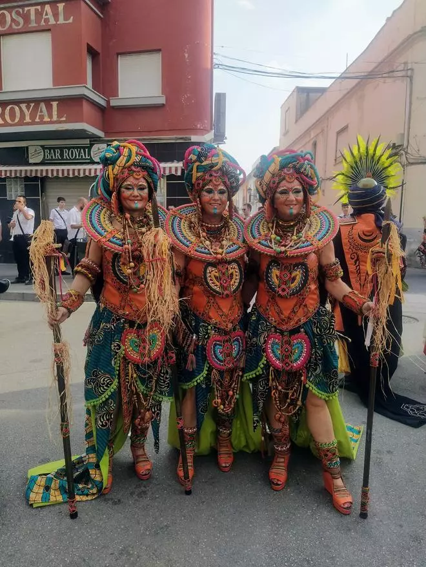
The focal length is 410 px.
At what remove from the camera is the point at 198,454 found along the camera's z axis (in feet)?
9.21

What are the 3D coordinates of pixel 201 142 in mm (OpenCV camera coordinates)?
(-309, -3664, 10719)

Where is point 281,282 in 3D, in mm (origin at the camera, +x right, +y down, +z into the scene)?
(387, -6, 2355)

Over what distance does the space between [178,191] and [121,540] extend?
9712mm

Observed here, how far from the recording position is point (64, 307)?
2164 millimetres

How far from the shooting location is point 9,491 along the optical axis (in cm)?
242

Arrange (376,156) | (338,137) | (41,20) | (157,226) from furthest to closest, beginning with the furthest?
1. (338,137)
2. (41,20)
3. (376,156)
4. (157,226)

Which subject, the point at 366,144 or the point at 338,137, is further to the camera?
the point at 338,137

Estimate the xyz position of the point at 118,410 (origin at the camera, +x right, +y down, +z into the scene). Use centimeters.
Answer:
(-58, 78, 256)

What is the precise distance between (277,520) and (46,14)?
11667 millimetres

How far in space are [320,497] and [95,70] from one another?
11.2m

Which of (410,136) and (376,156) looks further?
(410,136)

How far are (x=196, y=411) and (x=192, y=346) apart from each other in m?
0.49

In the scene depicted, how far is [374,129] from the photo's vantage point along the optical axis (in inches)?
547

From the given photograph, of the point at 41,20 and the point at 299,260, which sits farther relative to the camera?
the point at 41,20

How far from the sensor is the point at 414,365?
4461 mm

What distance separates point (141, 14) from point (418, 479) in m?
11.5

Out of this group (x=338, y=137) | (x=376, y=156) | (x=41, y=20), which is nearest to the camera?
(x=376, y=156)

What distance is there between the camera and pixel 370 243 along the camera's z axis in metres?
3.46

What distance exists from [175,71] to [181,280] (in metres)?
9.47

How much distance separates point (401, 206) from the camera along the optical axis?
12195 mm

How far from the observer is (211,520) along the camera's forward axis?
2193 millimetres

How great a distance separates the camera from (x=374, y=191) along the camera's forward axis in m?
3.36
